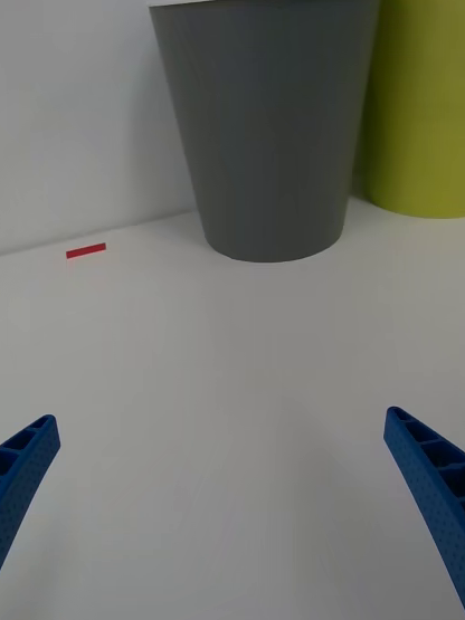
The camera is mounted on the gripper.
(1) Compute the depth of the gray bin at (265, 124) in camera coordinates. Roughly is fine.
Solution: 35cm.
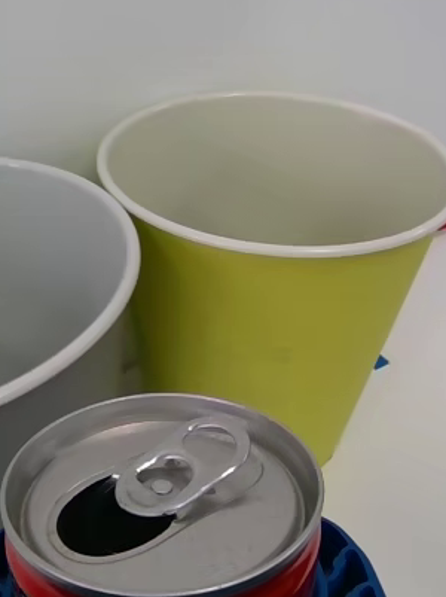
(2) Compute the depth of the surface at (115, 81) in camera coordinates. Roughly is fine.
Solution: 38cm.
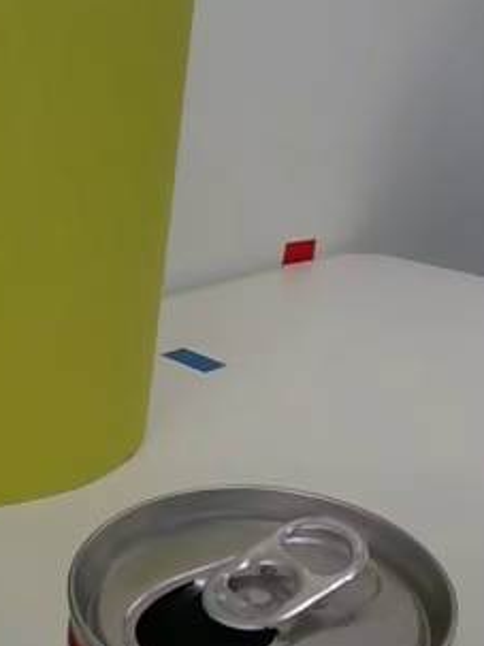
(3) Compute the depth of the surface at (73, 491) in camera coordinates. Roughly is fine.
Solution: 34cm.
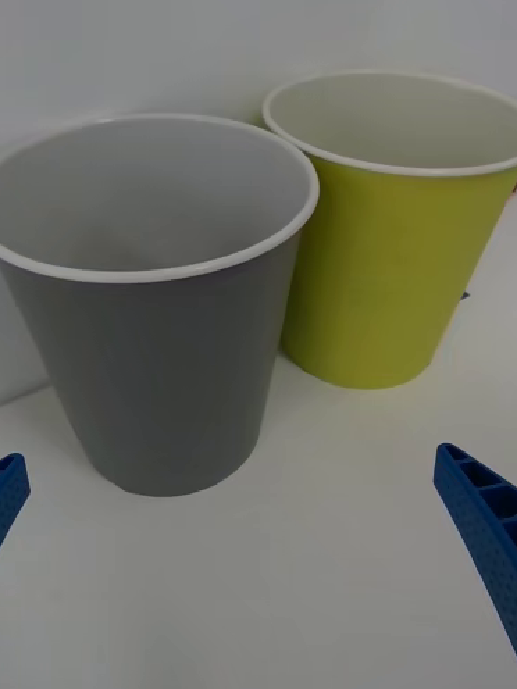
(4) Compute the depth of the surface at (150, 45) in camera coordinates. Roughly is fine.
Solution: 38cm.
